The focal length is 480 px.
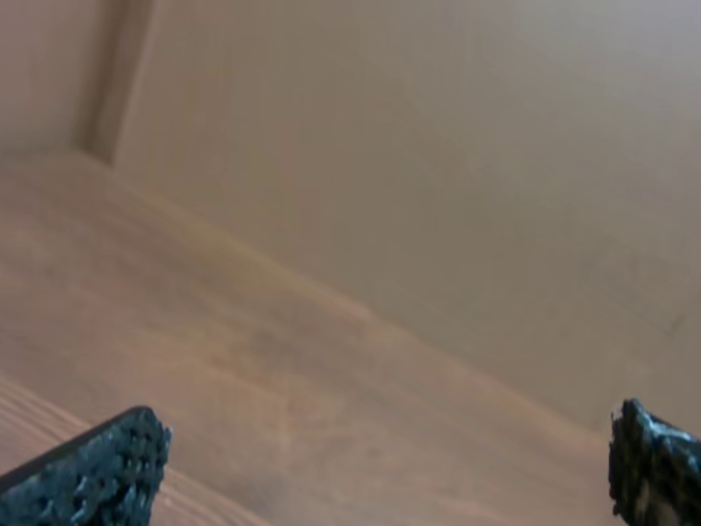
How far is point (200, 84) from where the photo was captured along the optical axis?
2.197 ft

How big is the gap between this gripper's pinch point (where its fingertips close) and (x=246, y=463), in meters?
0.334

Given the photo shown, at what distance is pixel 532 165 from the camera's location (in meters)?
0.582

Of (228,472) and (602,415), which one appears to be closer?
(228,472)

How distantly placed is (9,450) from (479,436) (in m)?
0.436

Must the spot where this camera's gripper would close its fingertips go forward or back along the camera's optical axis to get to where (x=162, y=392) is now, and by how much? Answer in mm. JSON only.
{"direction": "forward", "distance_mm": 325}

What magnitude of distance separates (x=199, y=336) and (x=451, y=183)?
358 mm

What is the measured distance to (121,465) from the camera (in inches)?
3.39

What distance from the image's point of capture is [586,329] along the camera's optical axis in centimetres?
62.3

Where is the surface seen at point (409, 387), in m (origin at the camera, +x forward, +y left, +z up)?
(0.564, -0.072, -0.149)

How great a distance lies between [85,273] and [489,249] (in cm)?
47.6

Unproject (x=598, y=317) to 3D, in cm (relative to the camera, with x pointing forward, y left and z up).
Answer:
(61.4, -33.6, -7.4)

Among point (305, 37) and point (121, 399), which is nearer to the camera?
point (121, 399)

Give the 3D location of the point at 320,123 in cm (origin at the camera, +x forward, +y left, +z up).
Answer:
(64.0, 3.8, 18.6)

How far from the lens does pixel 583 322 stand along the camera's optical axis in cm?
62.2

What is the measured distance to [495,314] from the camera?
2.139ft

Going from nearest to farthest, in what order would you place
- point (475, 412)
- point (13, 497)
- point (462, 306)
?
point (13, 497), point (475, 412), point (462, 306)

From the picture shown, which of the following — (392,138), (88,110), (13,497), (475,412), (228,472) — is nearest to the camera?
(13,497)

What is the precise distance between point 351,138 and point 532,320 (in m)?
0.352

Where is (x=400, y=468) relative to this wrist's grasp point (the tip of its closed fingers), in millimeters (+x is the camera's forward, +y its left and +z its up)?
(356, -41, -163)

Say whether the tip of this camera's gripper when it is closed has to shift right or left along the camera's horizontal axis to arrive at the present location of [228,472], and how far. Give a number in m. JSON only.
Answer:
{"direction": "left", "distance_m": 0.102}

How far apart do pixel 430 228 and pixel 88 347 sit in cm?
41.4

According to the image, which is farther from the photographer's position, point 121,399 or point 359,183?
point 359,183

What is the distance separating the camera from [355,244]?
67.6cm

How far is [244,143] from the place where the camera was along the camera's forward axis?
67.8 centimetres

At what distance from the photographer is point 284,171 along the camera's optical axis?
0.674 m

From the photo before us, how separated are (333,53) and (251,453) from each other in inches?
18.81
